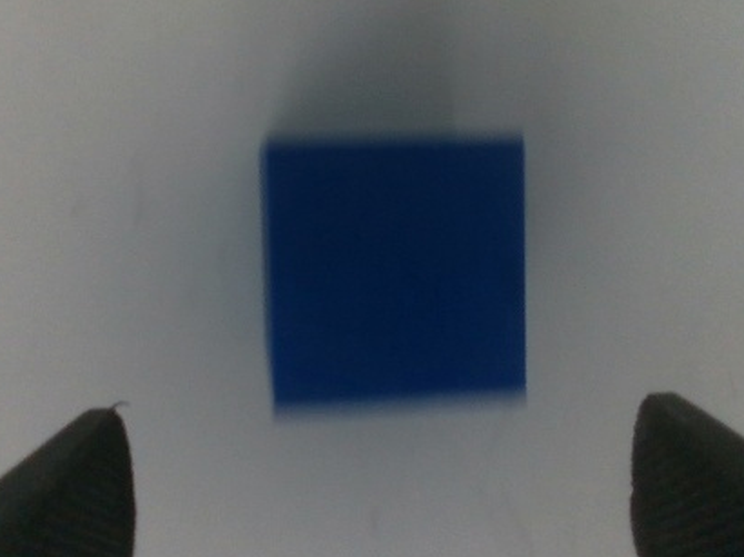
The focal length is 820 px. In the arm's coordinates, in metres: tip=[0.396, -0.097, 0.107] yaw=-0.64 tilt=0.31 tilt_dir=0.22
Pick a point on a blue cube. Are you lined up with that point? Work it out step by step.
Blue cube: at (396, 271)
Where the gripper would land: (329, 384)
Gap right in the picture ~ 0.014 m
Gap up in the picture ~ 0.022 m
Picture right, in the arm's axes = (cos(yaw), sin(yaw)) = (cos(-0.64), sin(-0.64)) = (0.802, -0.597)
Picture up, in the arm's axes = (-sin(yaw), cos(yaw)) = (0.597, 0.802)
Move = gap right * picture right + gap up * picture up = 0.014 * (0.802, -0.597) + 0.022 * (0.597, 0.802) = (0.024, 0.009) m
New position = tip + move = (0.396, -0.097) + (0.024, 0.009) = (0.420, -0.088) m
Length of the move = sqrt(0.024**2 + 0.009**2) = 0.026 m
Lined up (within 0.02 m)? 0.026 >= 0.02, so no
